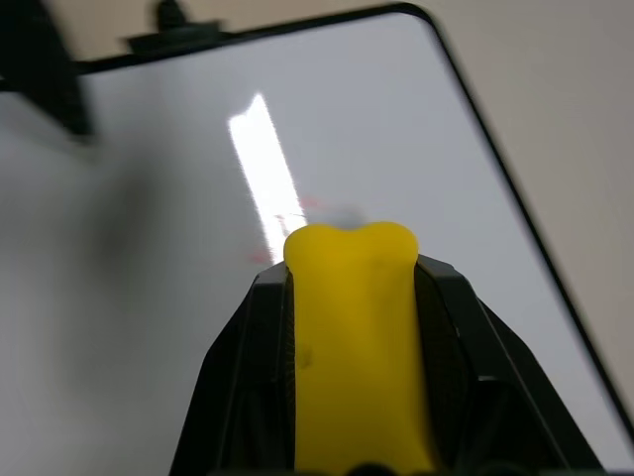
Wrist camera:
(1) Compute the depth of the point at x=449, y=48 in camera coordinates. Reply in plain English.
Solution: Roughly 14.2 centimeters.
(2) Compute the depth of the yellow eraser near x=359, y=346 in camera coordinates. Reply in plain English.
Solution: Roughly 8.2 centimeters.
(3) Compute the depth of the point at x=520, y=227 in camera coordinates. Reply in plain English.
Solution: Roughly 12.6 centimeters.
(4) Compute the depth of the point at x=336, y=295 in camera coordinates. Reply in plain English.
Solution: Roughly 8.7 centimeters.
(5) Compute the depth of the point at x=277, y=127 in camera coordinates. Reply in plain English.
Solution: Roughly 12.4 centimeters.
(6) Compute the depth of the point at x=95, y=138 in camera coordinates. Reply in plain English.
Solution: Roughly 11.2 centimeters.
